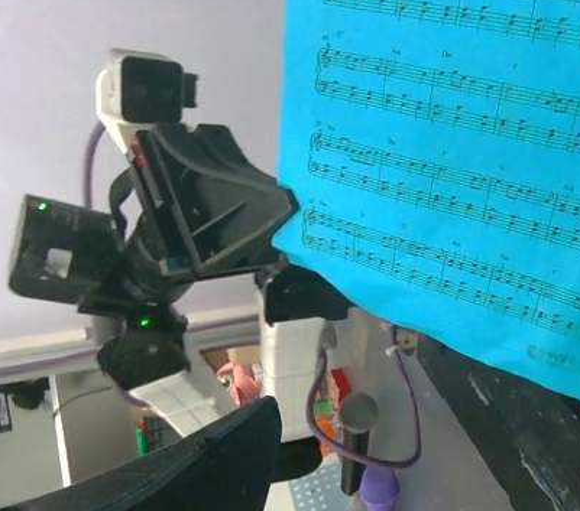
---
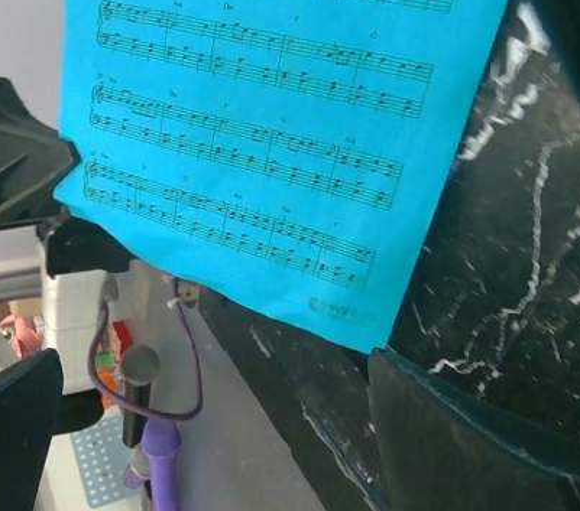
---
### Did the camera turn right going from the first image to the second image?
Yes.

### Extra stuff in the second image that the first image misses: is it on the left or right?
Right.

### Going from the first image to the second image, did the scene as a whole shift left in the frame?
Yes.

